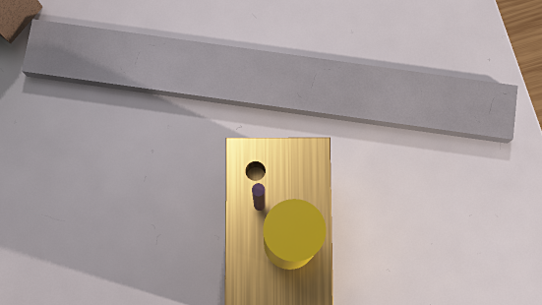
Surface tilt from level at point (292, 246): 0 deg
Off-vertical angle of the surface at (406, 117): 90 deg
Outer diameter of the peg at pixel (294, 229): 0.024 meters
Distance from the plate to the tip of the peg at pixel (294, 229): 0.054 meters
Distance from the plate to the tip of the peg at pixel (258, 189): 0.040 meters
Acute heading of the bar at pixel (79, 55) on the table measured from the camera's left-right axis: 8 deg
